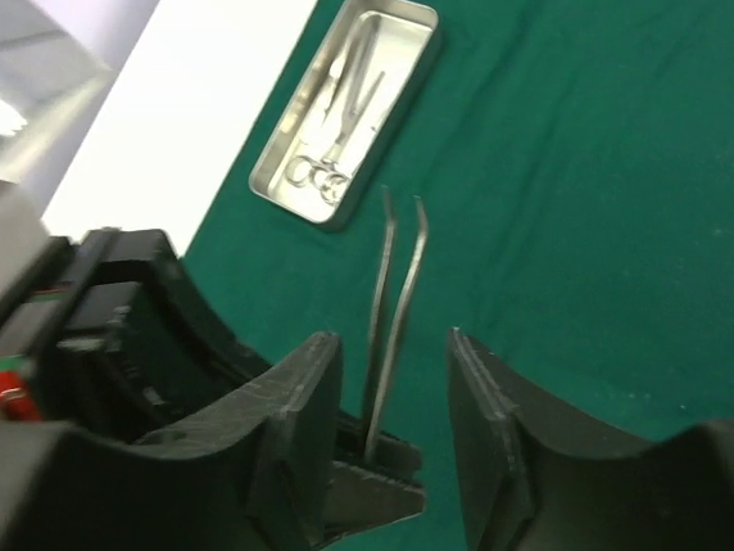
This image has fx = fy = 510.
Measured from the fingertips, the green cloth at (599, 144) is 298 millimetres away.
